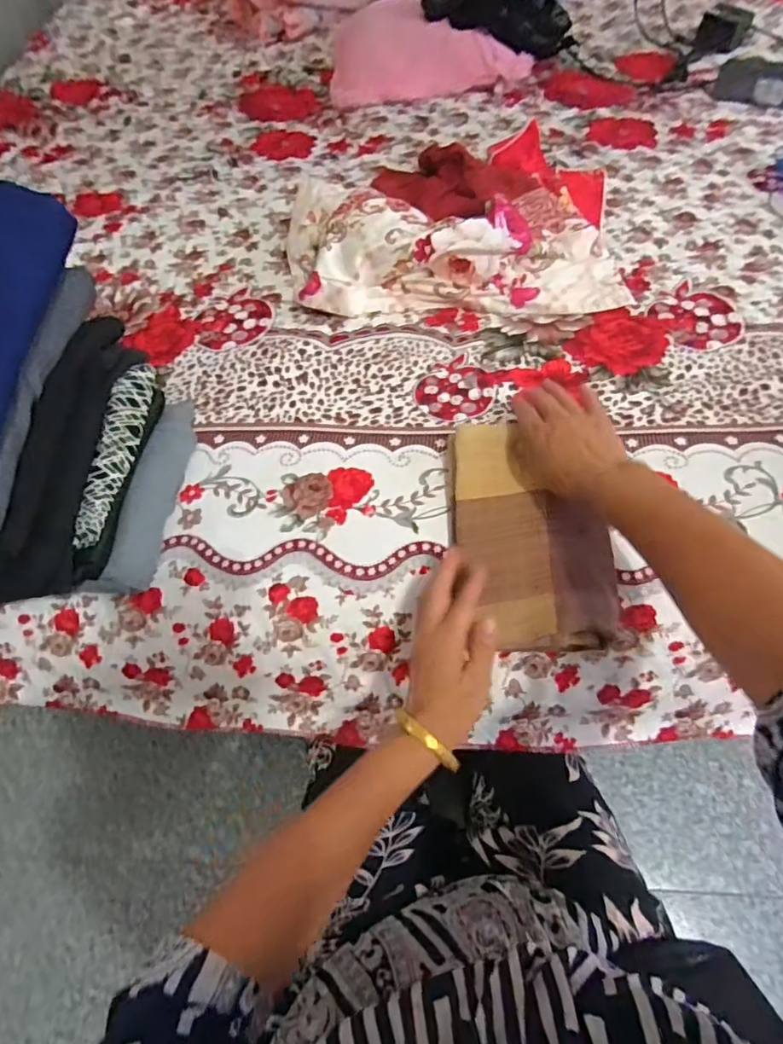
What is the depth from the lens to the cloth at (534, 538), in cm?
46.6
